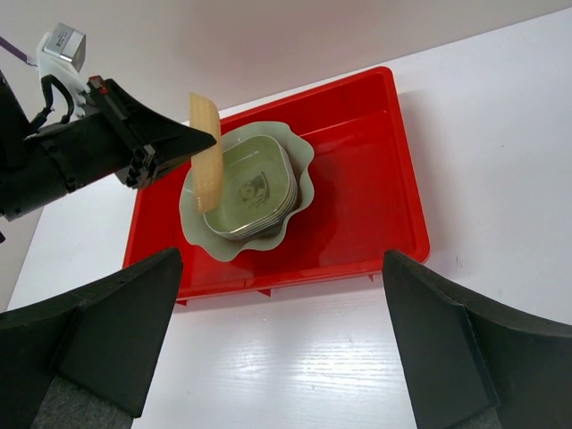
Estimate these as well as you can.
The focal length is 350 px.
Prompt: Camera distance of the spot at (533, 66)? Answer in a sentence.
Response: From the viewpoint of this photo, the spot at (533, 66) is 484 millimeters away.

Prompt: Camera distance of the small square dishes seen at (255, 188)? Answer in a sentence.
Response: From the viewpoint of this photo, the small square dishes seen at (255, 188) are 541 millimeters away.

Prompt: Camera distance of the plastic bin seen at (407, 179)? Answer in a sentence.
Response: From the viewpoint of this photo, the plastic bin seen at (407, 179) is 403 millimeters away.

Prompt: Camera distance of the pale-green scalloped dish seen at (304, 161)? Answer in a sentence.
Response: From the viewpoint of this photo, the pale-green scalloped dish seen at (304, 161) is 496 millimeters away.

